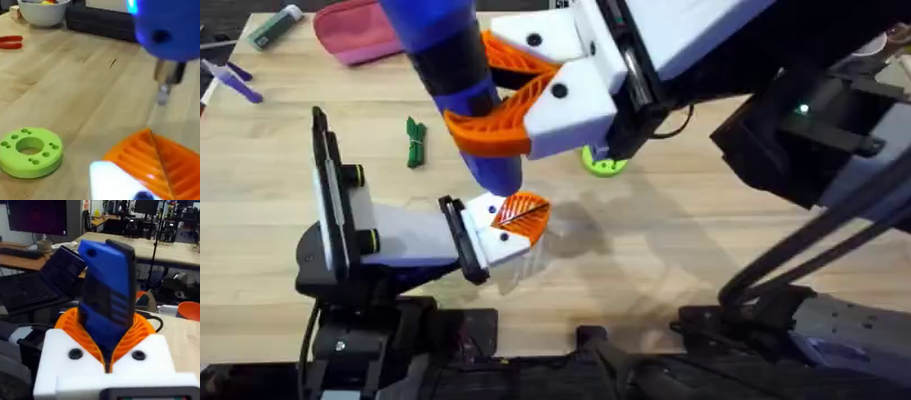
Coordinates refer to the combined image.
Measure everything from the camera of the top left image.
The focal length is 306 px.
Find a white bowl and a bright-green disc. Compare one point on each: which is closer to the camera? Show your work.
White bowl: pixel (42, 7), depth ≈ 79.3 cm
Bright-green disc: pixel (29, 151), depth ≈ 42.3 cm
Compare the depths: 42.3 < 79.3
Closer to the camera: bright-green disc
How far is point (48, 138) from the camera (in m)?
0.423
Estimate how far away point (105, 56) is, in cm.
71.5
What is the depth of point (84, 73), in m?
0.640
